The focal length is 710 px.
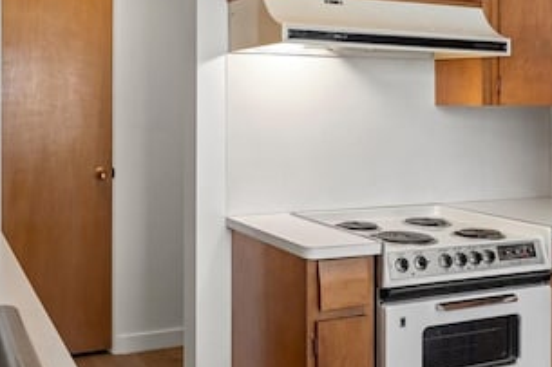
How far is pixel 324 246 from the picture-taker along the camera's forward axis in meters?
2.25

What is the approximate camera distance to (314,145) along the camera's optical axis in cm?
294

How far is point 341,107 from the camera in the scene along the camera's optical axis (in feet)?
9.76

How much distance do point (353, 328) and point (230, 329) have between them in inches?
26.5

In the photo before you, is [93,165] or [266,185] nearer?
[266,185]

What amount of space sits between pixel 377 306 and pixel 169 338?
2.06 metres

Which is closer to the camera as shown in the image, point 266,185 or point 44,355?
point 44,355

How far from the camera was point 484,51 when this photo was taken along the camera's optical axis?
8.65 feet

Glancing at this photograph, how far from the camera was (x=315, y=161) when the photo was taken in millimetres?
2945

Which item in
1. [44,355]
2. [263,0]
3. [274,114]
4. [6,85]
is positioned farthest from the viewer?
[6,85]

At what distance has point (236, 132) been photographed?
2777 millimetres

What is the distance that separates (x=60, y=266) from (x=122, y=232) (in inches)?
14.5

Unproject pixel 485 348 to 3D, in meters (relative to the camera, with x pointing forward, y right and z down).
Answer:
(2.51, 0.71, 0.55)

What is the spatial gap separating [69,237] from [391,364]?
216 centimetres

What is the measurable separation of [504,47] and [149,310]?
2.44m

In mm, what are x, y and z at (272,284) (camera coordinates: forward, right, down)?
(2478, -14, 340)

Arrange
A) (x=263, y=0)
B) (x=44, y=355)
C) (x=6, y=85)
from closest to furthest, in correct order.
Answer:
(x=44, y=355) < (x=263, y=0) < (x=6, y=85)

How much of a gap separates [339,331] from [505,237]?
0.73 metres

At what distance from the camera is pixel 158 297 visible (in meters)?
4.10

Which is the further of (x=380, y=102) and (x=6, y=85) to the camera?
(x=6, y=85)

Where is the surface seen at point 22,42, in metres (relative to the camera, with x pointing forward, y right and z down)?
(3.69, -1.35, -0.75)

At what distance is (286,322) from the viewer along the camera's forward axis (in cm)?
239

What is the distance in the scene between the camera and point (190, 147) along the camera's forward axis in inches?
109
